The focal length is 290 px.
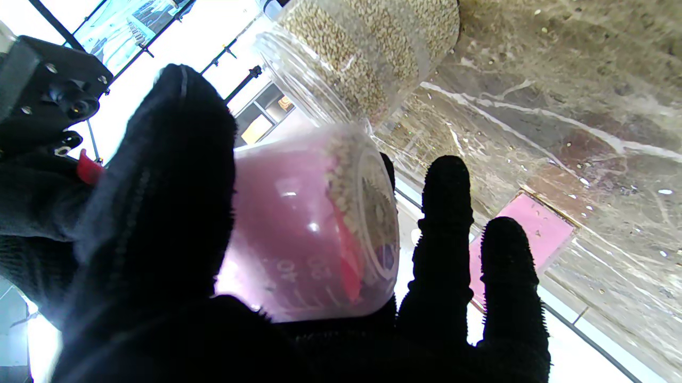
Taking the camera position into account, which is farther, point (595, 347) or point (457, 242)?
point (595, 347)

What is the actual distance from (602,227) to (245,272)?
0.249 m

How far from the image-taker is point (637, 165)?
0.144 metres

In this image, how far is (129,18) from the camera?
5.807 feet

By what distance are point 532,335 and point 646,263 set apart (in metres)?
0.176

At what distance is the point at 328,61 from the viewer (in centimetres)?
13.2

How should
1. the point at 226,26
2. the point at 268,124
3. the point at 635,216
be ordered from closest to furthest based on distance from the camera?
the point at 635,216 < the point at 268,124 < the point at 226,26

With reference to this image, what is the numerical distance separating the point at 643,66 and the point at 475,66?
0.084 metres

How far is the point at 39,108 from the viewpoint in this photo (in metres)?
0.149

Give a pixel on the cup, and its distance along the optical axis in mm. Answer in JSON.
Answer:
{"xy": [314, 223], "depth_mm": 84}

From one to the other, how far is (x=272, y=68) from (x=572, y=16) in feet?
0.472

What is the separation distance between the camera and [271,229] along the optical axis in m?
0.088

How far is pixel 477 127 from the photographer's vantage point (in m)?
0.232

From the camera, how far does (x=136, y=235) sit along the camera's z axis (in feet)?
0.182

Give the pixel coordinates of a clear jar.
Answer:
(367, 47)

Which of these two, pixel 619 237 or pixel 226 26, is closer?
pixel 619 237

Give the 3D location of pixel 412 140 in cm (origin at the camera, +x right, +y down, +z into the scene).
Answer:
(8.4, -7.0, 36.3)

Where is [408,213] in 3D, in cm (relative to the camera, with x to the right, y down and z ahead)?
(13.8, 3.7, 63.3)

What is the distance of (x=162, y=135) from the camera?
62 mm
